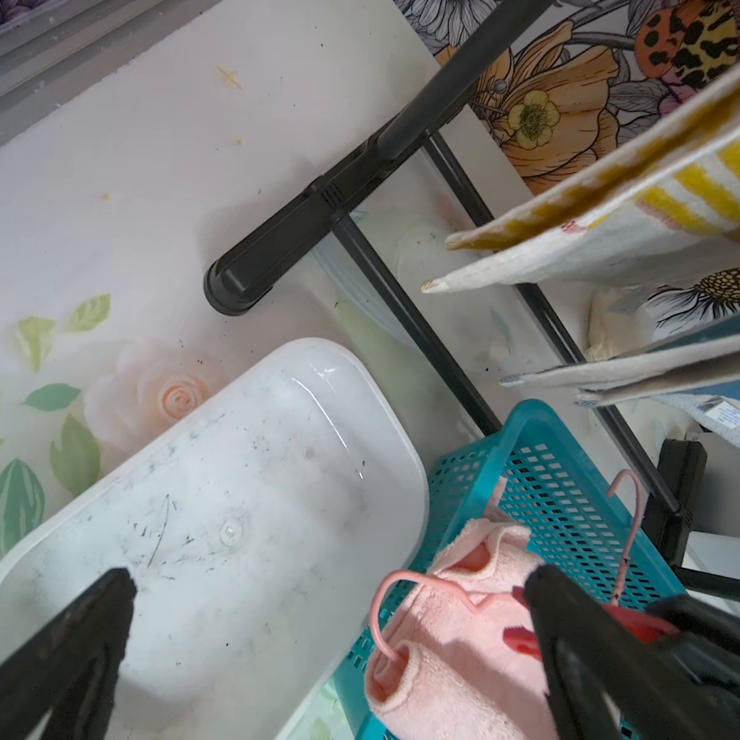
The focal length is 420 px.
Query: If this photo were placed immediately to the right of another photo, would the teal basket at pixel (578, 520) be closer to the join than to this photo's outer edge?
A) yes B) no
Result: B) no
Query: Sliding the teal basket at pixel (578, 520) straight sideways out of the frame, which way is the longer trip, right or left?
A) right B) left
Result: B) left
